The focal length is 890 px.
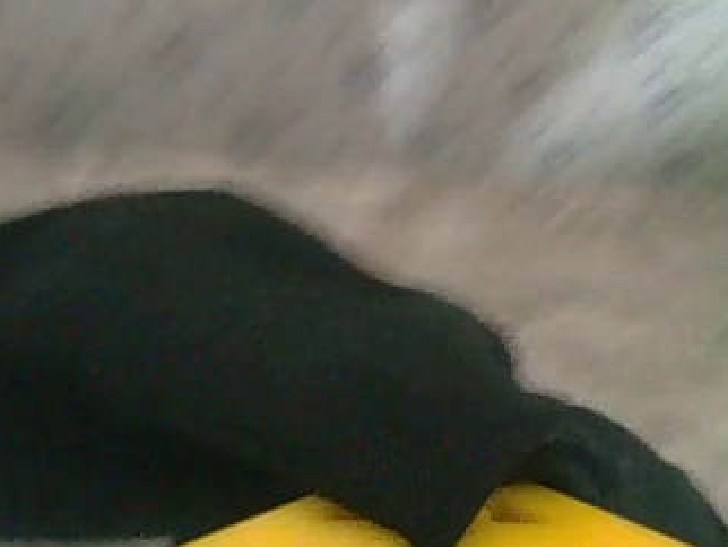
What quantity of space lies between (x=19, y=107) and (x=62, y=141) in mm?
37

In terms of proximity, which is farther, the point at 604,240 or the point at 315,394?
the point at 604,240

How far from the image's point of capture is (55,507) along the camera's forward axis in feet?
0.39

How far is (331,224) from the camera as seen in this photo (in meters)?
0.59

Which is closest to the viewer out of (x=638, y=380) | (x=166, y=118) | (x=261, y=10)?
(x=261, y=10)

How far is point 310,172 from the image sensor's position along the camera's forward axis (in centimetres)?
61.5

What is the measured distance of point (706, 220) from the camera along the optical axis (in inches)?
28.21

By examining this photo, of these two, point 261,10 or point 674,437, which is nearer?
point 261,10

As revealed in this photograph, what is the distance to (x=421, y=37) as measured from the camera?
1.725 feet

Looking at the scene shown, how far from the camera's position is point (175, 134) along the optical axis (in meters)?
0.56

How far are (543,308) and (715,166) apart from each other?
21.9cm

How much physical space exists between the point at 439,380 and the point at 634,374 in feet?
1.80

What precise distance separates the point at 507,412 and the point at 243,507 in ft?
0.12

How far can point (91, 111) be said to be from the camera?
53.2 cm

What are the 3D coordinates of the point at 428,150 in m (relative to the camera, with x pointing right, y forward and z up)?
(0.046, 0.622, 0.087)

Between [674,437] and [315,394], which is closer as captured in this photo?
[315,394]

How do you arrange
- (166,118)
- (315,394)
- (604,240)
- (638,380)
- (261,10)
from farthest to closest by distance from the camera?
(604,240) > (638,380) > (166,118) > (261,10) > (315,394)

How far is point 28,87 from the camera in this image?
506 millimetres

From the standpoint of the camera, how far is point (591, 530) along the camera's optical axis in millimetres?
76

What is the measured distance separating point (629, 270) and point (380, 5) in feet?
0.95

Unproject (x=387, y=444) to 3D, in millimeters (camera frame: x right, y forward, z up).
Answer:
(2, 83, -15)

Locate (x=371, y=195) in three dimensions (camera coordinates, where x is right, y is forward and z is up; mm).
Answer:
(6, 620, 55)

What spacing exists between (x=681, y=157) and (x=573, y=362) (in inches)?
8.29
